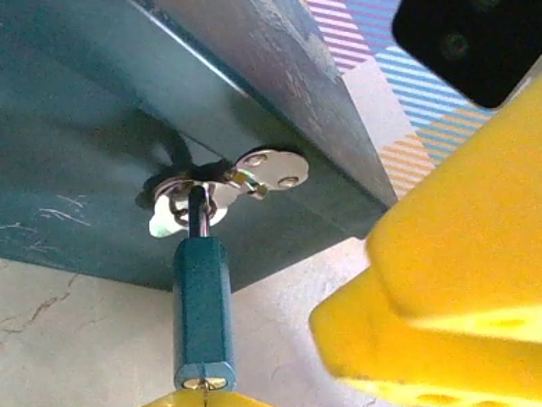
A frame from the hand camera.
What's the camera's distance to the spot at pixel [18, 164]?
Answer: 9.3 cm
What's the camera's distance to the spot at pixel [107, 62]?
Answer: 7.3 cm
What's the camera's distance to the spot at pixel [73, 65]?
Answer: 7.1 cm
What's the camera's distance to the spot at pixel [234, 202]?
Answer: 13.1 cm
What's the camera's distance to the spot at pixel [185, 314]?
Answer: 9.3 cm
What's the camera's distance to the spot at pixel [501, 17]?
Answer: 15.1 cm
